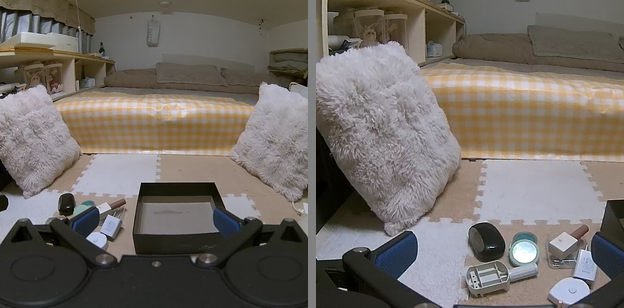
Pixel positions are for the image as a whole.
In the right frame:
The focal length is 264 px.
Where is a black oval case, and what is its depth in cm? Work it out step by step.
Position in the image: (487, 241)
Opposite edges: (471, 250), (500, 234)
Apparent size = √((500 − 471)² + (250 − 234)²) = 33 px
Real size ≈ 5.6 cm
Depth = focal length × real size / apparent size = 264 × 5.6 / 33 = 44.8 cm
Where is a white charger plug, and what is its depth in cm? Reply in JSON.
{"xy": [584, 266], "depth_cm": 36.4}
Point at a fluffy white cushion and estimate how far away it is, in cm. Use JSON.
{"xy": [378, 134], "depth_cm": 42.1}
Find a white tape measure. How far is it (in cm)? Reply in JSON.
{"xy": [570, 290], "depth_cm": 33.9}
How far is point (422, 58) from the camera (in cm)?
101.2
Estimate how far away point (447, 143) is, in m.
0.606
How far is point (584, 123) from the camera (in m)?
0.694
